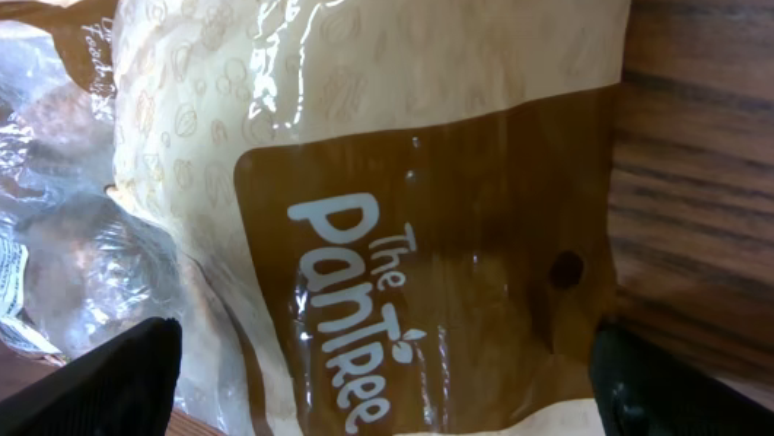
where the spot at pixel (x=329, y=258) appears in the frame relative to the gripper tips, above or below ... above
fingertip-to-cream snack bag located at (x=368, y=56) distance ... 6 centimeters
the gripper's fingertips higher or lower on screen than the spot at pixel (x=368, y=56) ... lower
